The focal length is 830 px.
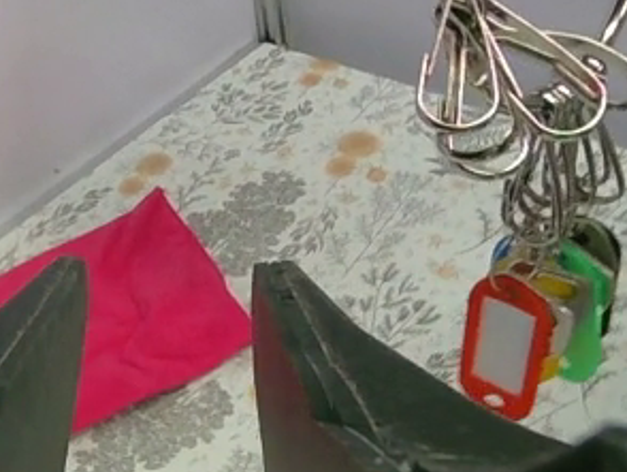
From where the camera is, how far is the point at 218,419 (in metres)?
0.649

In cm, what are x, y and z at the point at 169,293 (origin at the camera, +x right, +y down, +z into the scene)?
(-12.7, 5.0, 72.5)

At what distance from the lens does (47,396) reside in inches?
4.10

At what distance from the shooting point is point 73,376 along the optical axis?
13.0 cm

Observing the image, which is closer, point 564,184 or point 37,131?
point 564,184

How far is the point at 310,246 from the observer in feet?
2.564

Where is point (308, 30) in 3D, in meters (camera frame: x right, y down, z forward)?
(-0.008, -0.265, 1.070)

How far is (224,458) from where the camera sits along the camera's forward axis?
24.61 inches

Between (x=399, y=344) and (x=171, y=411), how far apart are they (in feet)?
0.622

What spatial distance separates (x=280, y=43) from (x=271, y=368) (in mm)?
1010

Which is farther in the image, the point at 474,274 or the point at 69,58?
the point at 69,58

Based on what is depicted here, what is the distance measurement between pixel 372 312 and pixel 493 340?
485mm

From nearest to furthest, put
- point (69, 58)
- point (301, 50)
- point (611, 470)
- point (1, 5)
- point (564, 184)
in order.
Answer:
point (611, 470)
point (564, 184)
point (1, 5)
point (69, 58)
point (301, 50)

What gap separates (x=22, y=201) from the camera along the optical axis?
0.866 metres

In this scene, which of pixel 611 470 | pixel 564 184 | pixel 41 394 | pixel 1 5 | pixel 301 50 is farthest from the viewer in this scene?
pixel 301 50

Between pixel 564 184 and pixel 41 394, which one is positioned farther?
pixel 564 184

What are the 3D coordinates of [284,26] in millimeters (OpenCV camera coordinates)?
(-39, -277, 1090)

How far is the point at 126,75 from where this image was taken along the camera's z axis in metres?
0.931

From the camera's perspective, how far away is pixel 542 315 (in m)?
0.216

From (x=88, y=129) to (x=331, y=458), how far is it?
884 millimetres

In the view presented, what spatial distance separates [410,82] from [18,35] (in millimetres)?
465

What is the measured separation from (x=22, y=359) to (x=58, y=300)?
0.023 meters

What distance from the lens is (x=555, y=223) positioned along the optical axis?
20.1 centimetres
